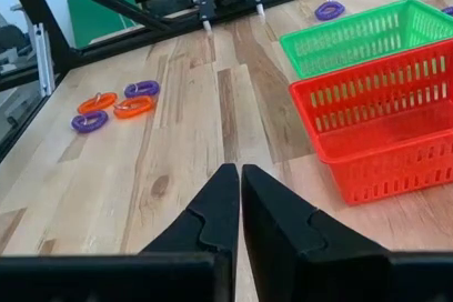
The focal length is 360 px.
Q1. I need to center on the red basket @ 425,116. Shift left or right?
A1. right

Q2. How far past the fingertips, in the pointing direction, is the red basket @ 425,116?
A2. around 8.0 inches

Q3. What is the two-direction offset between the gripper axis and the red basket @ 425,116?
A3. 7.3 inches to the right / 2.2 inches down

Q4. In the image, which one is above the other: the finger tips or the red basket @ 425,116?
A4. the red basket @ 425,116

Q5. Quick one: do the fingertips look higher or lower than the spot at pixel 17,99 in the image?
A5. lower

